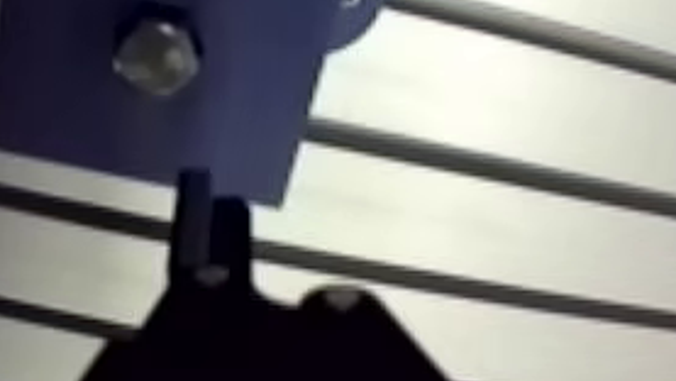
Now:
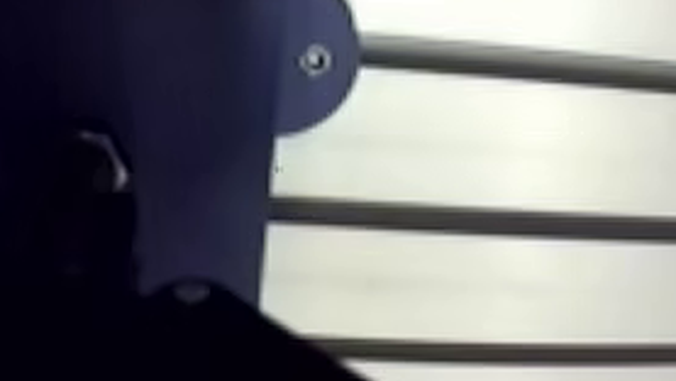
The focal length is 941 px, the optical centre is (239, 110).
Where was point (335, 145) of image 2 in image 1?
[343, 71]
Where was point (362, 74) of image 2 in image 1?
[382, 13]
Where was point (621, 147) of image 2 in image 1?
[588, 113]
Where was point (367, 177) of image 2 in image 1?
[366, 105]
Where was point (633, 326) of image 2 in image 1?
[575, 278]
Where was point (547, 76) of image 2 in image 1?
[535, 41]
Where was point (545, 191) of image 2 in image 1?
[517, 142]
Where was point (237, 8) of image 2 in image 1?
out of view
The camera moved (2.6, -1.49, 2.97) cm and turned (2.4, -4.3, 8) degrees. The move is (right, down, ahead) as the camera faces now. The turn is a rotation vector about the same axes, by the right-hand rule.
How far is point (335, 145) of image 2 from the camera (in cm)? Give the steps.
In image 1: (343, 71)
Lens distortion: small
Without the rotation = (343, 71) rotated by (-2.4, 4.3, -8) degrees = (411, 91)
Shift in x = 411 - 335 = 76 px
Pixels from centre = 411 - 239 = 172 px
Depth = (focal length * move right - pixels from centre * move ahead) / shift = (941 * 2.6 - 172 * 2.97) / 76 = (2446.6 - 510.84) / 76 = 1935.76 / 76 = 25.5 cm
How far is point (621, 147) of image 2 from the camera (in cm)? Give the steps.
In image 1: (588, 113)
Lens distortion: too large to triangulate
Depth ~ 25.4 cm
